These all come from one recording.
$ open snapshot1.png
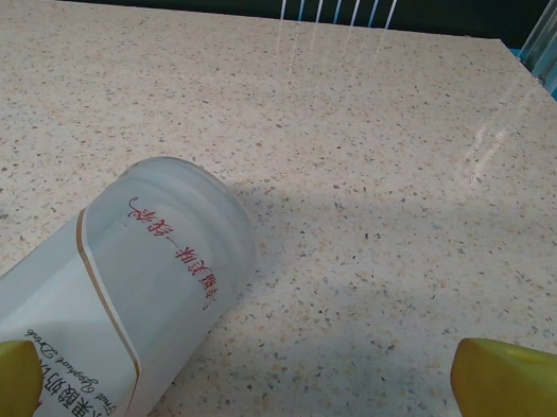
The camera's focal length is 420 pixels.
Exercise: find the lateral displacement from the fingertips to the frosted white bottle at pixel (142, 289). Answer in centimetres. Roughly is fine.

For the frosted white bottle at pixel (142, 289): 3 cm left.

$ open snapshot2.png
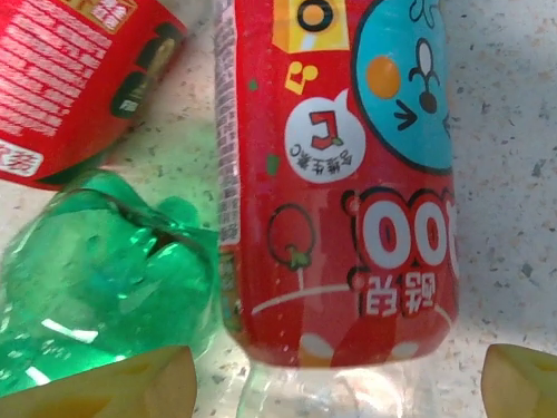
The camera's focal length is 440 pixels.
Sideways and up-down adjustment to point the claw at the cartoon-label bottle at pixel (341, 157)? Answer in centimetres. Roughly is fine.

The offset is 0 cm right and 4 cm up.

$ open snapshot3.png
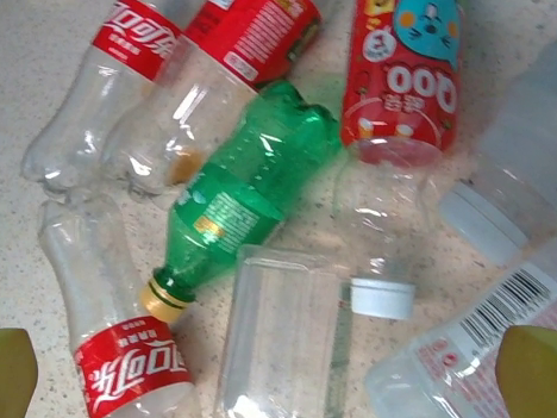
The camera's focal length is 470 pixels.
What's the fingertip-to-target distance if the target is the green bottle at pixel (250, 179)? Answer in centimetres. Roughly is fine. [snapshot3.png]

The gap is 17 cm.

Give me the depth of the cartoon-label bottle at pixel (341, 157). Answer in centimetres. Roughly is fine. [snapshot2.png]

Close to 9 cm.

